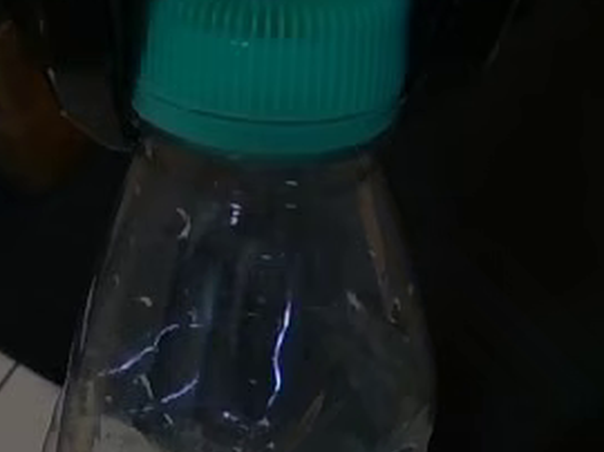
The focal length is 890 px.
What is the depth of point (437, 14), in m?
0.081
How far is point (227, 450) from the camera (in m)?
0.115
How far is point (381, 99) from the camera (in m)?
0.079
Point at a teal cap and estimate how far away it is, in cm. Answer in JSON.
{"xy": [274, 54], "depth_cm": 7.6}
